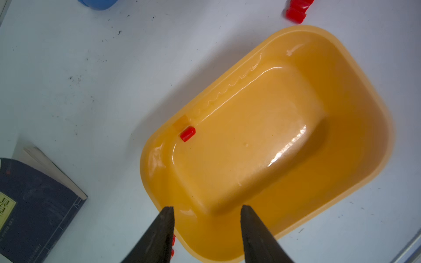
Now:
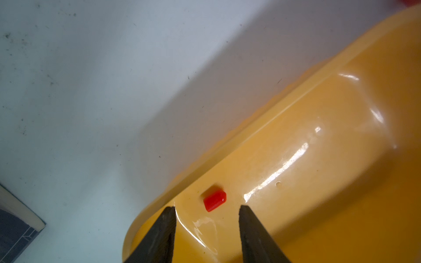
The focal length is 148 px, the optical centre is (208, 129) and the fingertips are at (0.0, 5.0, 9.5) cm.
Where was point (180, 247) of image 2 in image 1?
[175, 192]
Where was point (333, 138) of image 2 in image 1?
[280, 113]
